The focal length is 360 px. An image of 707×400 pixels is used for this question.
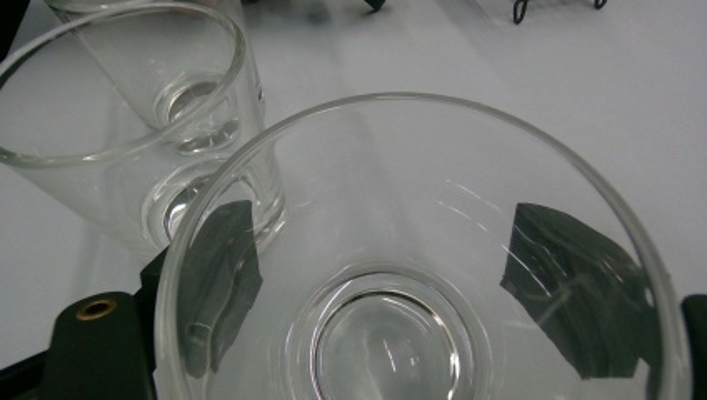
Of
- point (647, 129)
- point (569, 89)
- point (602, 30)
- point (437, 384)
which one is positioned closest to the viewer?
point (437, 384)

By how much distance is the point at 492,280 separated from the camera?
0.134 m

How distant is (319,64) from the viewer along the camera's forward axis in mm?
240

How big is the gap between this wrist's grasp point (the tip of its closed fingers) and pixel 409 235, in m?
0.047

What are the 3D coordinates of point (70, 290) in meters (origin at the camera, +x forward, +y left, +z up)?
(0.158, 0.124, -0.040)

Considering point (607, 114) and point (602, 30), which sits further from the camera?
point (602, 30)

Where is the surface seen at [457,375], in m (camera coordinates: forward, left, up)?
(0.110, -0.032, -0.054)

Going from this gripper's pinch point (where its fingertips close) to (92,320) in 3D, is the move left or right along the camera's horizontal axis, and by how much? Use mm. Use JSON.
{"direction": "left", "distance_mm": 51}

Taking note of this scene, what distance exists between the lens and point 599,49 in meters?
0.229

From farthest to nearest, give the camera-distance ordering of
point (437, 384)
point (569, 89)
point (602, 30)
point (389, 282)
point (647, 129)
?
1. point (602, 30)
2. point (569, 89)
3. point (647, 129)
4. point (389, 282)
5. point (437, 384)

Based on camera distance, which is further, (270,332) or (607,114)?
(607,114)

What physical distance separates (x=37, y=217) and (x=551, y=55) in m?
0.308

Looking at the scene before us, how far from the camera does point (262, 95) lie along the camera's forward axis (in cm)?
22.1

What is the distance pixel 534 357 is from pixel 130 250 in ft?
0.554

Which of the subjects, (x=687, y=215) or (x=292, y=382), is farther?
(x=687, y=215)

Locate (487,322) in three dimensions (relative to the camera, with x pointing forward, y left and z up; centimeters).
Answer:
(12.3, -4.6, -4.1)

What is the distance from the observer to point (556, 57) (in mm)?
227

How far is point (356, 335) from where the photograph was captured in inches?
4.87

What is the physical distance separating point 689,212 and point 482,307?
0.113 m

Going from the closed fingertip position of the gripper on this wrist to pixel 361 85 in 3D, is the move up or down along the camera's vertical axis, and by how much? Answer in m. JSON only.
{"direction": "up", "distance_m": 0.080}

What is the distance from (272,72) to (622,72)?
21.6 centimetres

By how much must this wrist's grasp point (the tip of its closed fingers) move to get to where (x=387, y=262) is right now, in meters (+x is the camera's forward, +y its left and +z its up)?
(0.038, -0.006, -0.017)

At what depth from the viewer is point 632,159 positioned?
0.586 ft

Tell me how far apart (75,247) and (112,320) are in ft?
0.481

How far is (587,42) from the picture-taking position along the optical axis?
0.234m

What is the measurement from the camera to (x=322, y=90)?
0.224 meters
